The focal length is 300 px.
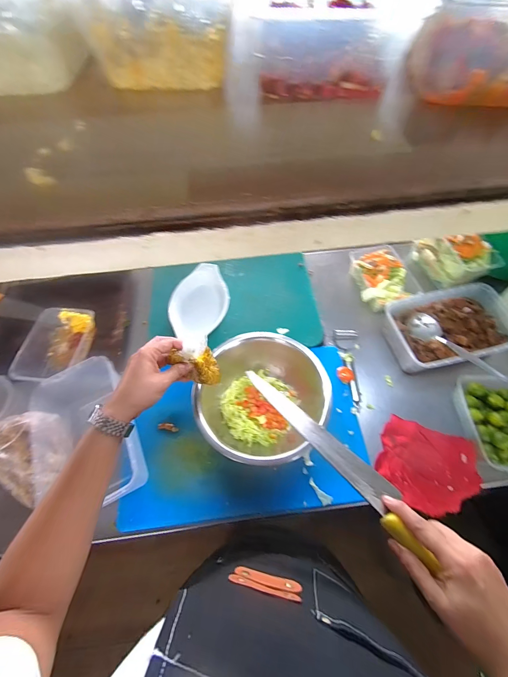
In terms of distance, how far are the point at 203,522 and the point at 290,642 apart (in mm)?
337

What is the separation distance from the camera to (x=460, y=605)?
0.896 feet

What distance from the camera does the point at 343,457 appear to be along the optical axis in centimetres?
38.5

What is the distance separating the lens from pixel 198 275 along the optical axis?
70.9cm

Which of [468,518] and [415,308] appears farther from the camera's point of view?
[468,518]

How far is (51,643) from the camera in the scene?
290 millimetres

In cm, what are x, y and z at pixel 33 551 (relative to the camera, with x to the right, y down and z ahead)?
(-22.1, 21.4, 30.1)

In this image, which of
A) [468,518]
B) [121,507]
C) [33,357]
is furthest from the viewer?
[468,518]

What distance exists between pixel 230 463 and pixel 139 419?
0.647 ft

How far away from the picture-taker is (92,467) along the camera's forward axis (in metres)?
0.341

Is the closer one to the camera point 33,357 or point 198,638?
point 198,638

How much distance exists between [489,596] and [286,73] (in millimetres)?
459

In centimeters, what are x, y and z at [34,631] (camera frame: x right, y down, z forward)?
(-20.4, 27.3, 27.9)

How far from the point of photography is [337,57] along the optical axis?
198 millimetres

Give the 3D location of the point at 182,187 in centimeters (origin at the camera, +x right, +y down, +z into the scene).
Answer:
(-4.0, -8.5, 16.8)

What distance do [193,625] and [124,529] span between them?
355 mm

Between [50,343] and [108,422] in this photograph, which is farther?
[50,343]

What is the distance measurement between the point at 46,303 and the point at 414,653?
1.280 m

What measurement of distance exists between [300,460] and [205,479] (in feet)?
0.576

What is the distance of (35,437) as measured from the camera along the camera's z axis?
51.3cm

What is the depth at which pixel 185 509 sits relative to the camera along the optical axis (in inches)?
20.36

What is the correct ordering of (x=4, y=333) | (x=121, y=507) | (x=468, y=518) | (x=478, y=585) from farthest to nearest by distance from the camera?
(x=468, y=518), (x=4, y=333), (x=121, y=507), (x=478, y=585)

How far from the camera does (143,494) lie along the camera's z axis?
0.527 m
